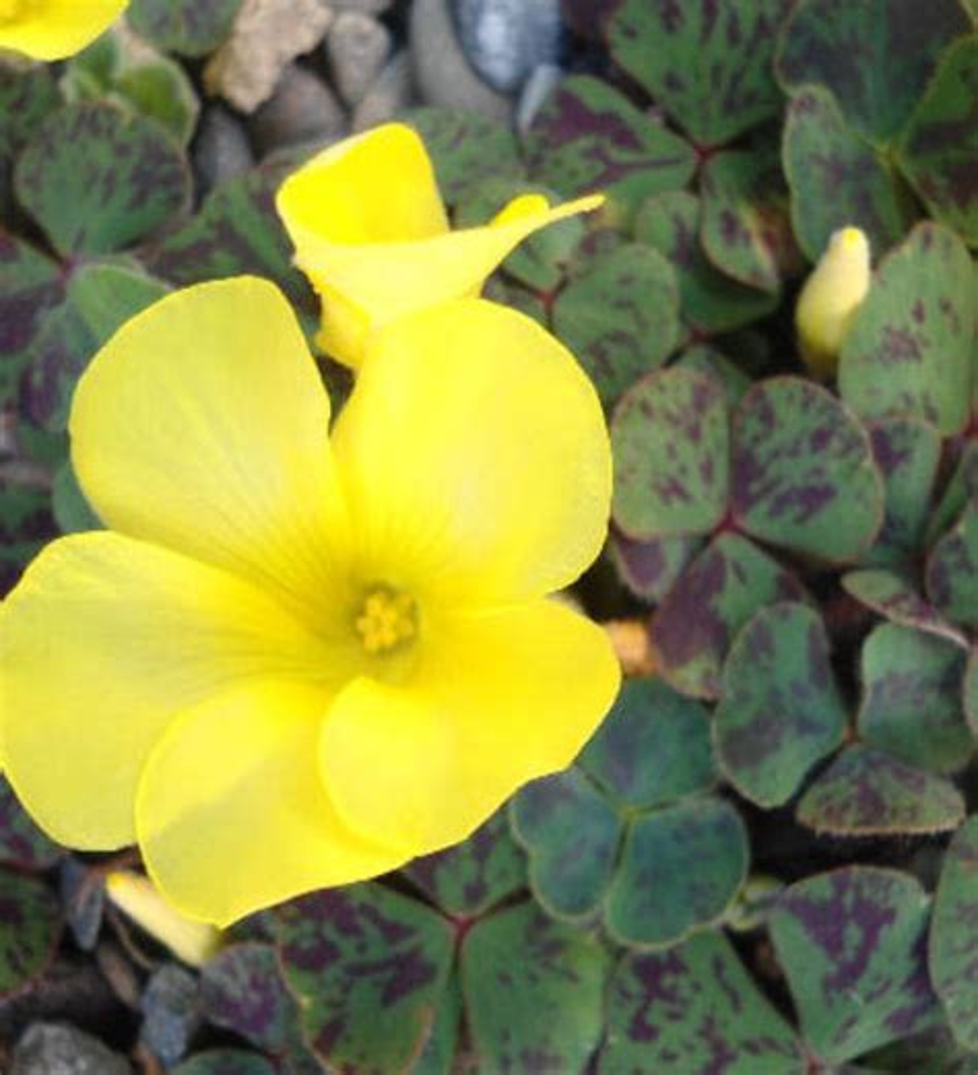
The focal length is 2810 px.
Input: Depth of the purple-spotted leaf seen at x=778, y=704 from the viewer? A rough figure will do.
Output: about 0.22 m
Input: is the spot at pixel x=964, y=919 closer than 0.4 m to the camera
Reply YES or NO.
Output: YES
